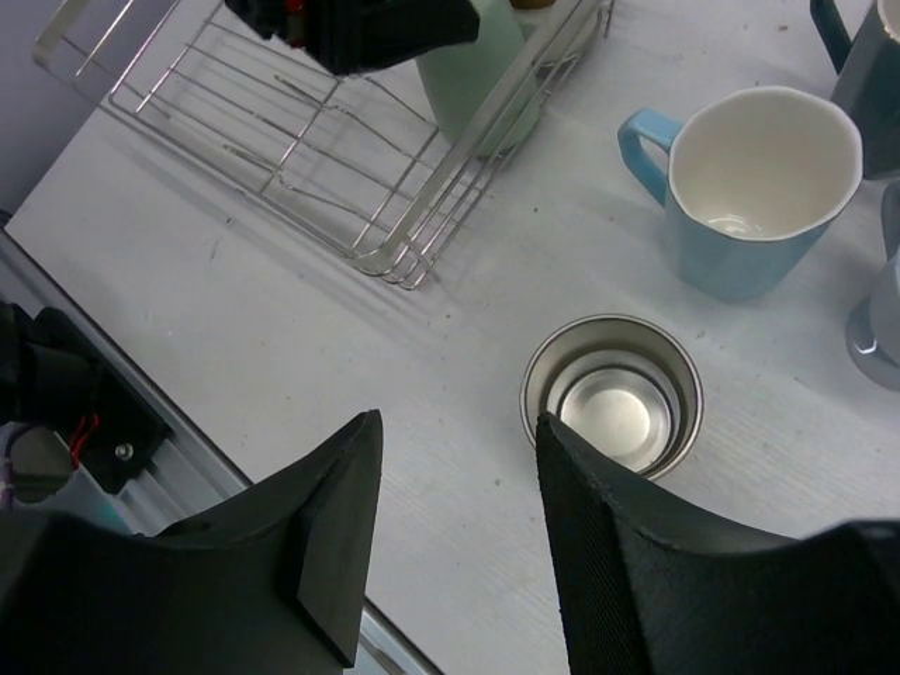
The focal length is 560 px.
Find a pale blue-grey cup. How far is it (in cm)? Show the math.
Pixel: (764, 172)
Edges: (731, 95), (769, 290)
Span in pixels = √((769 − 731)² + (290 − 95)²) = 199 px
Actual span ≈ 11.0 cm
Depth = focal length × actual span / span in pixels = 560 × 11.0 / 199 = 31.0 cm
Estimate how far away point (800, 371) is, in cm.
32.7
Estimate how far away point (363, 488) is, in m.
0.120
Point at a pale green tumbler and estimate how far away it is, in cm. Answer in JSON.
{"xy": [460, 73], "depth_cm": 32.7}
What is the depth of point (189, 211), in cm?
50.4
